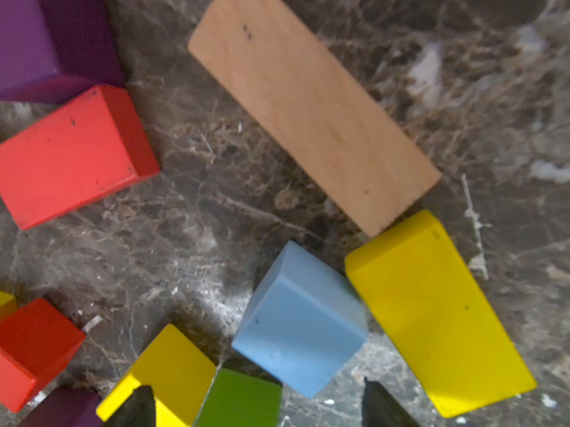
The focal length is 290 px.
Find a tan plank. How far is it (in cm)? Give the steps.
Position in the image: (312, 102)
Endpoints: (212, 0), (406, 209)
Span in pixels = sqrt((406 - 212)^2 + (209 - 0)^2) = 285 px
Actual span: about 7.5 cm
Distance from the camera = focal length * actual span / span in pixels = 290 * 7.5 / 285 = 7.6 cm
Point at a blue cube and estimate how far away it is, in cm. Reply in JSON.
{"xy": [299, 322], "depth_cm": 8.3}
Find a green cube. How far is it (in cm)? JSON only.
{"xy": [235, 425], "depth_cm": 11.1}
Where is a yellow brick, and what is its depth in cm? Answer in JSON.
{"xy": [437, 312], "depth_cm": 8.9}
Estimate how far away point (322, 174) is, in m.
0.085
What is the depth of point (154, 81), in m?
0.101
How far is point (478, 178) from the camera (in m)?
0.089
